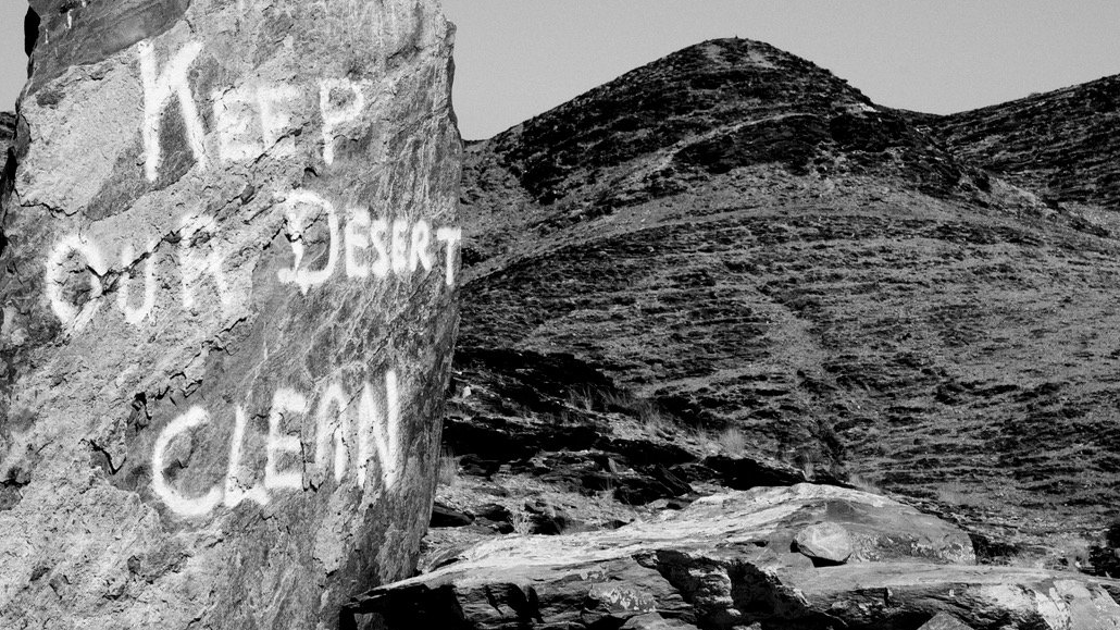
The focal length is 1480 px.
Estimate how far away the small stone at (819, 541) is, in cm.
752.0
